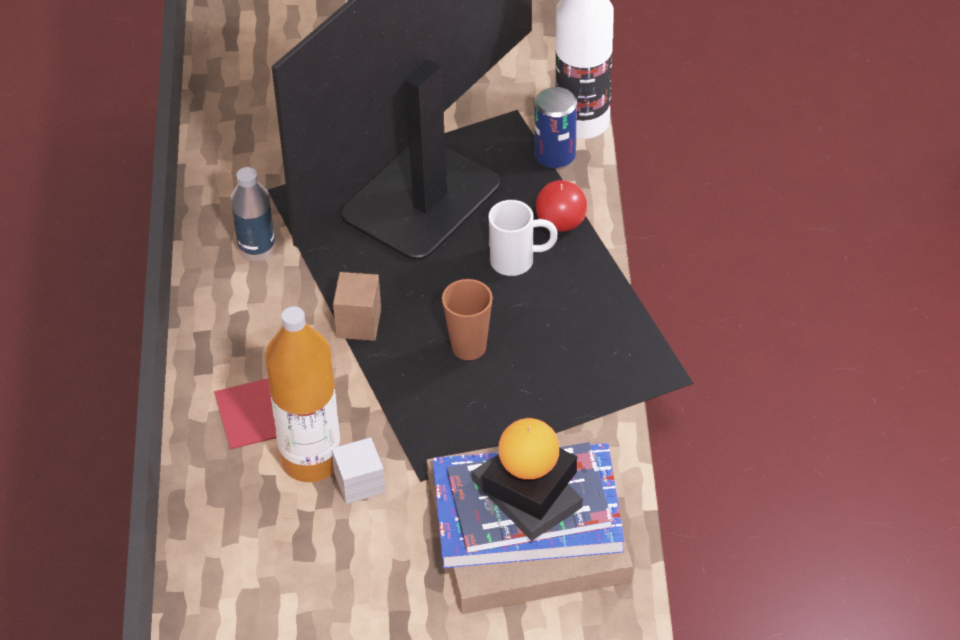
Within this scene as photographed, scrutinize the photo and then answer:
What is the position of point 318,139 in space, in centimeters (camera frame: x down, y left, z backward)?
(-25.5, 22.8, -322.2)

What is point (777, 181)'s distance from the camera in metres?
4.422

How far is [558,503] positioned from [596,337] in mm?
396

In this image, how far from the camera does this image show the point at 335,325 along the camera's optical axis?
11.056 feet

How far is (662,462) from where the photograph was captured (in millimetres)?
3986

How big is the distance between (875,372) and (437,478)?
124.3 centimetres

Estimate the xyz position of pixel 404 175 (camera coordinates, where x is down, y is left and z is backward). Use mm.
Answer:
(-228, 119, -3594)

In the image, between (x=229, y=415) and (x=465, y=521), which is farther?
(x=229, y=415)

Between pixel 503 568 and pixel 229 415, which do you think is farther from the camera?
pixel 229 415

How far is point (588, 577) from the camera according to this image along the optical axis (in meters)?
3.069

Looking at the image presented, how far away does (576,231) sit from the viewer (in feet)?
11.558

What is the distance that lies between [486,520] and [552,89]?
798 mm

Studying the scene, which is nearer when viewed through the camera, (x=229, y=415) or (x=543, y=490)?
(x=543, y=490)

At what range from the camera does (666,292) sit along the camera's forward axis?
4.242m

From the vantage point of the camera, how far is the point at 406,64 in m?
3.329

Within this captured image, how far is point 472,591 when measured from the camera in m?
3.050

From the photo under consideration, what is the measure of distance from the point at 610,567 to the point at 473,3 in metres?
0.893
